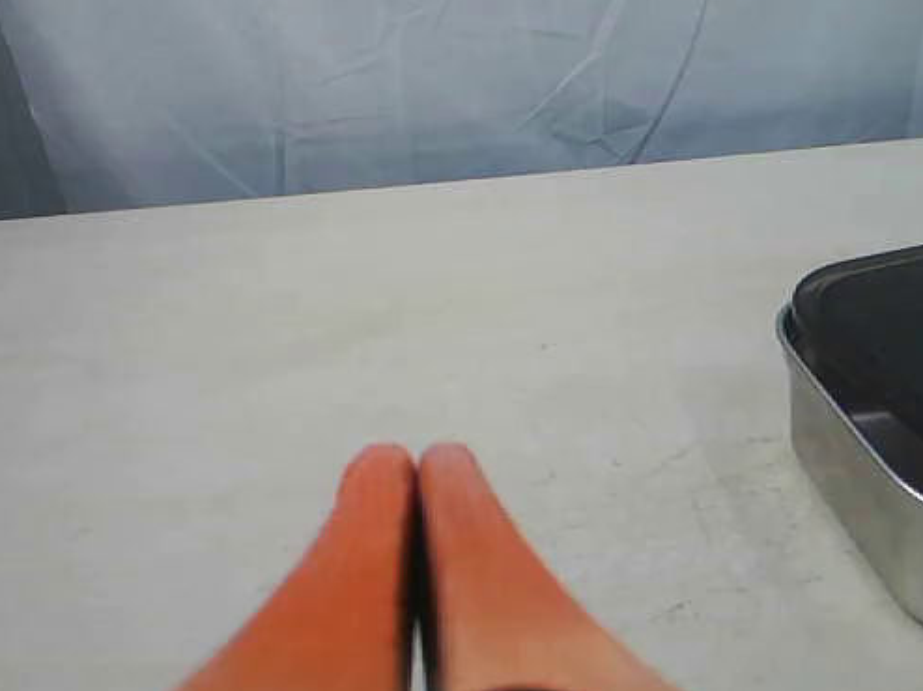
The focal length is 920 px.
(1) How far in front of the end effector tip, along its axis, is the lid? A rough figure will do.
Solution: 23 centimetres
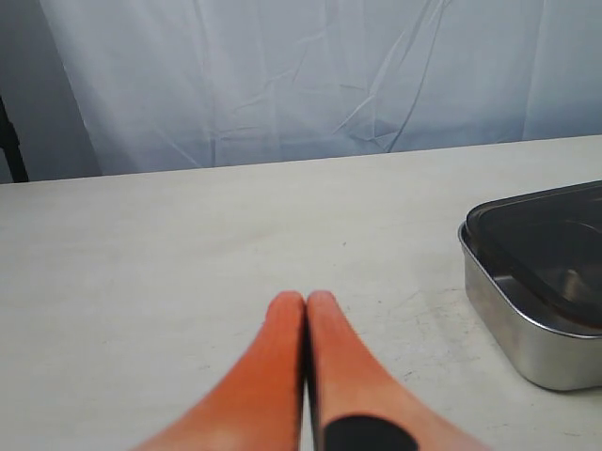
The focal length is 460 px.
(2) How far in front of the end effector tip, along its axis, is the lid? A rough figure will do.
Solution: 23 centimetres
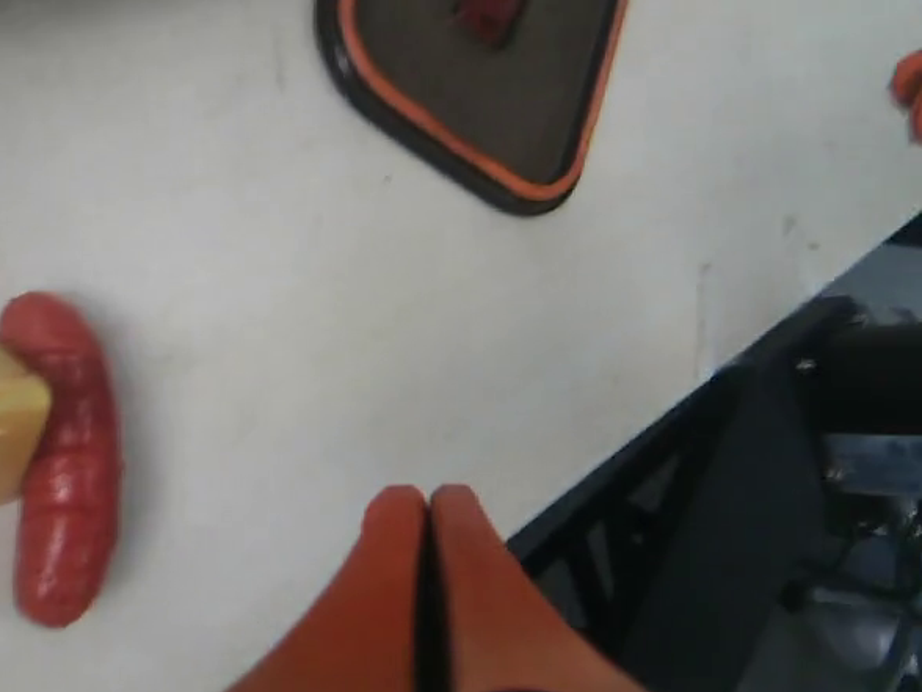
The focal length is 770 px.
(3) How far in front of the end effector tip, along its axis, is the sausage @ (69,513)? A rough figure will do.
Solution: 9 centimetres
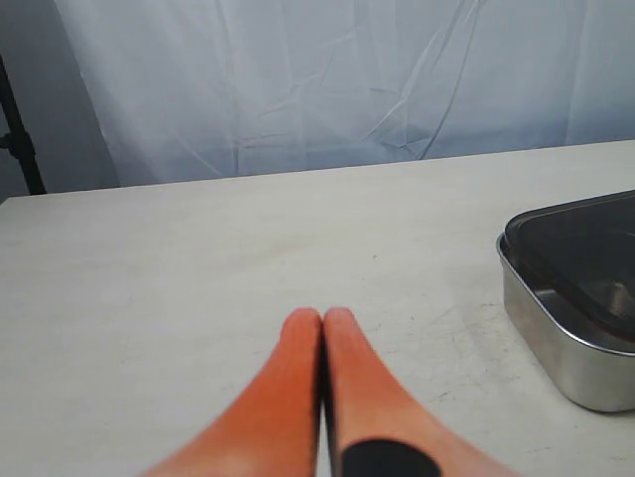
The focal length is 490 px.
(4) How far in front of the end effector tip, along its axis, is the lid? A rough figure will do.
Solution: 23 centimetres
